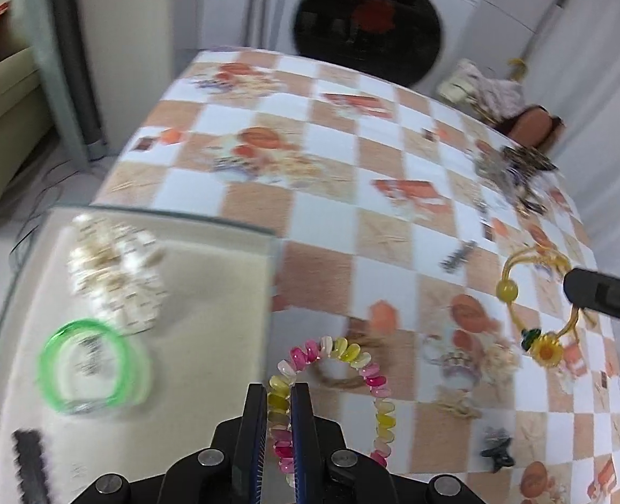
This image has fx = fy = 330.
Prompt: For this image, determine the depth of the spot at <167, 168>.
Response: 12.5 inches

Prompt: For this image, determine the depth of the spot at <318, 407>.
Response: 9.1 inches

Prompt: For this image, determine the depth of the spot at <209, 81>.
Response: 16.6 inches

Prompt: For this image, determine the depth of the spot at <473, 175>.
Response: 17.8 inches

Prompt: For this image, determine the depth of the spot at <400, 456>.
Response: 8.8 inches

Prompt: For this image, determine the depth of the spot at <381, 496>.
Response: 2.3 inches

